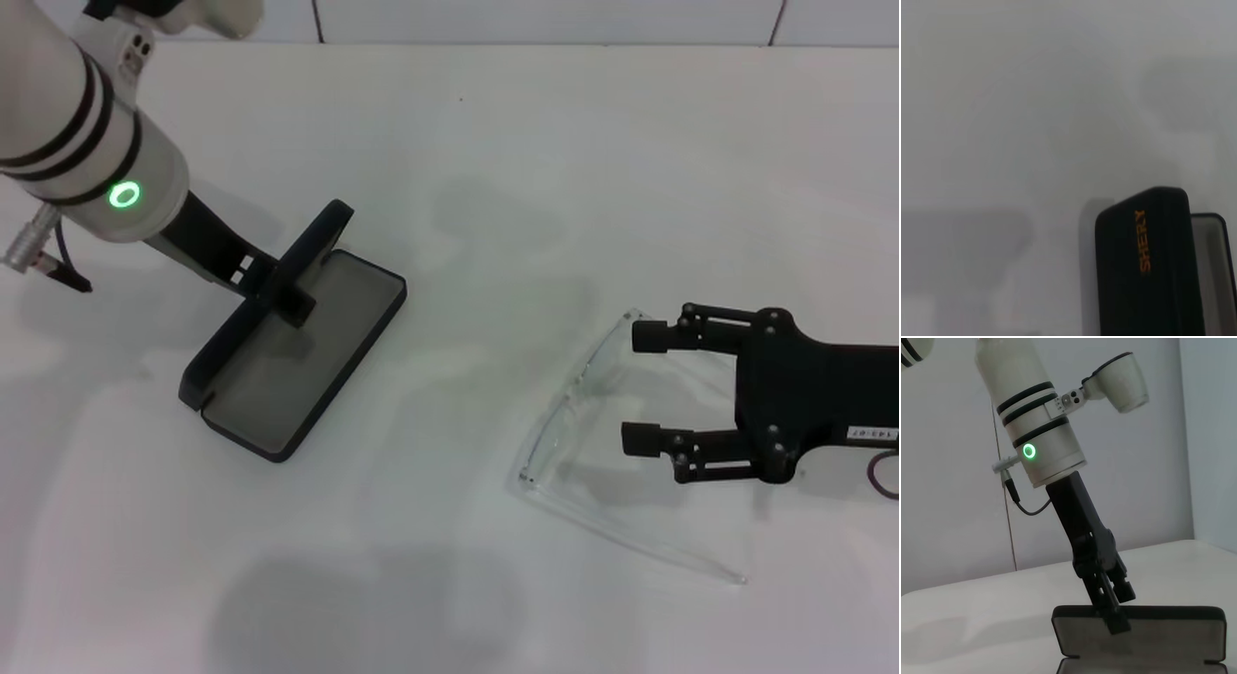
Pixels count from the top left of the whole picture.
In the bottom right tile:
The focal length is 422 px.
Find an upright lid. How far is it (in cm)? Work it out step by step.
Pixel: (1142, 630)
Edges: (1057, 638), (1225, 639)
Apparent span = sqrt((1225 - 1057)^2 + (639 - 638)^2) = 168 px
Actual span: about 16.0 cm
Distance from the camera = focal length * actual span / apparent span = 422 * 16.0 / 168 = 40.2 cm
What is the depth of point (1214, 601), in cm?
57.6
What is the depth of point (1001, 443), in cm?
75.7
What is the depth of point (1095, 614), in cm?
42.1
